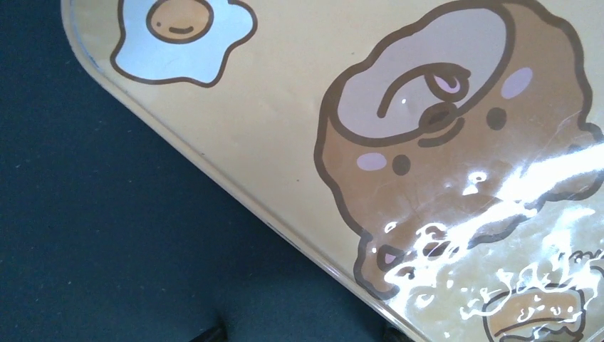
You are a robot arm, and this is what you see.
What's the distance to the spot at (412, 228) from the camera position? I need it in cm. 9.5 cm
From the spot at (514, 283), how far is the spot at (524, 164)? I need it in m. 0.039 m
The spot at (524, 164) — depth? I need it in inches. 3.7 in
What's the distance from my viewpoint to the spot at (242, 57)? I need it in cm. 8.6 cm
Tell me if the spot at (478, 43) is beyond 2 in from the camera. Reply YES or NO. YES
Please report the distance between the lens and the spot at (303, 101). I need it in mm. 89 mm
